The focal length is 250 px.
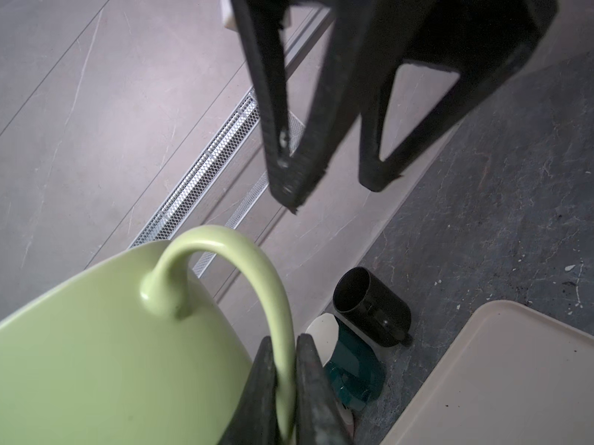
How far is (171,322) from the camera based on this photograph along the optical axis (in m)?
0.081

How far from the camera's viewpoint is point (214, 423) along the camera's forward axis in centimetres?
7.7

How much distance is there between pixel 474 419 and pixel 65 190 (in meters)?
0.732

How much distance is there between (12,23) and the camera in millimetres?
426

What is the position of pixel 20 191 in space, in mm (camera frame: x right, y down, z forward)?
(-545, -58, 468)

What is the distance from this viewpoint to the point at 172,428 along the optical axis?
0.072 meters

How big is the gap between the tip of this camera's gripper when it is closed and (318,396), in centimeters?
2.9

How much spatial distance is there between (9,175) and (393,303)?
0.738m

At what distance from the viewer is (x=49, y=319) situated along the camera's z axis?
0.066 metres

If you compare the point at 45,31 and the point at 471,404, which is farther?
the point at 45,31

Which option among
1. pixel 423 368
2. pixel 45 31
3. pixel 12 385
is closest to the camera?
pixel 12 385

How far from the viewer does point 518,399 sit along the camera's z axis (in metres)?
0.259

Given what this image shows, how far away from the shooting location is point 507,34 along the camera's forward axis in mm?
90

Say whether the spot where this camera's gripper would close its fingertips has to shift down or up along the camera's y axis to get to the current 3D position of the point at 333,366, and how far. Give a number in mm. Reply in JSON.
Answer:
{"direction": "down", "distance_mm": 127}

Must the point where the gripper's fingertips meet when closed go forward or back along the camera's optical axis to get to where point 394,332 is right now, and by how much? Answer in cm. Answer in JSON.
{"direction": "forward", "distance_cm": 24.9}

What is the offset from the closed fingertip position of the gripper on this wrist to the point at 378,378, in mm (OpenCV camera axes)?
(119, 160, 274)

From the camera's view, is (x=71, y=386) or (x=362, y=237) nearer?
(x=71, y=386)

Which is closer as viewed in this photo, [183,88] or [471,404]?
[471,404]

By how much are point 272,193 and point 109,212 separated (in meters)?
0.566

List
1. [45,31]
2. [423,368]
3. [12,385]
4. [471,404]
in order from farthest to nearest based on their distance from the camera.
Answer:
[45,31] > [423,368] > [471,404] > [12,385]

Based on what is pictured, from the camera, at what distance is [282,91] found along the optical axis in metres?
0.084

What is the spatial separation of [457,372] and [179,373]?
1.146ft

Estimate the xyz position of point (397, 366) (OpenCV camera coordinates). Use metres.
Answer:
(0.146, 0.197, 0.381)

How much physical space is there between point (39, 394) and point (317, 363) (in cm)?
7.5

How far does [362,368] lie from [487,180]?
1.216ft

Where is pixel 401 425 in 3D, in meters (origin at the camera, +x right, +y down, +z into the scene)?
(0.127, 0.231, 0.321)

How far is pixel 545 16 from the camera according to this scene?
8.5 cm
